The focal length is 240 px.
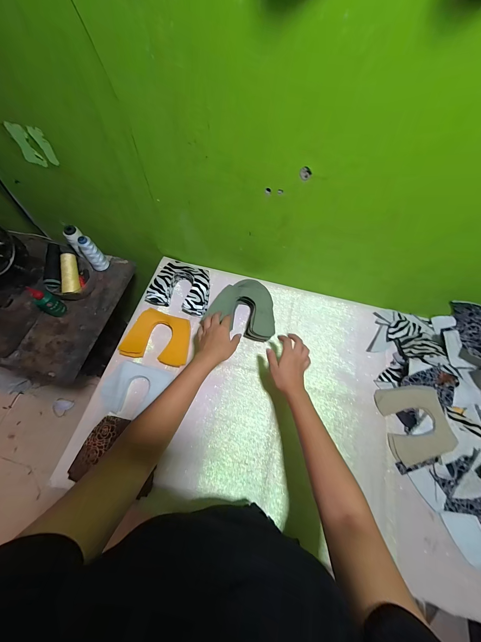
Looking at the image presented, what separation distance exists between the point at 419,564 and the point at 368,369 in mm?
382

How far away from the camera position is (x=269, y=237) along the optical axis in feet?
1.934

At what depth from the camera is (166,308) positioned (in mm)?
687

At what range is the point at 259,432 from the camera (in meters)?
0.563

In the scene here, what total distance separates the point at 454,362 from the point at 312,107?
24.79 inches

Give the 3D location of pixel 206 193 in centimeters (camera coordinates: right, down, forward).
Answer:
(-7.3, -27.8, 53.3)

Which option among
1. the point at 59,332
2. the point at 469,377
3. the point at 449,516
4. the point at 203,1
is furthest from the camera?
the point at 59,332

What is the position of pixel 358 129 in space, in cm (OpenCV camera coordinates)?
(17.4, -28.1, 35.9)

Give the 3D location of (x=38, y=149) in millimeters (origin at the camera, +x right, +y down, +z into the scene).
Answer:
(-451, -384, 547)

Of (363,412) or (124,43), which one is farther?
(363,412)

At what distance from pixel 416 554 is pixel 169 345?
67.8 centimetres

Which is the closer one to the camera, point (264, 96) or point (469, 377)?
point (264, 96)

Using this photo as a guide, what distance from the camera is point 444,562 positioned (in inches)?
18.74

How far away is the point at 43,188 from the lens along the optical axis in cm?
69.1

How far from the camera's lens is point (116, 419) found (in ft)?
1.798

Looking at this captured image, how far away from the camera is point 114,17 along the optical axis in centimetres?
32.6

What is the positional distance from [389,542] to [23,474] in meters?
1.527

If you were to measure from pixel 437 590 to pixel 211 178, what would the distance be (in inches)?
35.62

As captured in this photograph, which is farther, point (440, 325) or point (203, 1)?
point (440, 325)

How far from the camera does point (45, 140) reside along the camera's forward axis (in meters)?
0.525

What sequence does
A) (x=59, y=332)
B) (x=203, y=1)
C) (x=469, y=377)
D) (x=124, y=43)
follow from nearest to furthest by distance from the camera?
(x=203, y=1), (x=124, y=43), (x=469, y=377), (x=59, y=332)

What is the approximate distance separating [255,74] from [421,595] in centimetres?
91.8

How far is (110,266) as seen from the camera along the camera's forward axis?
0.750m
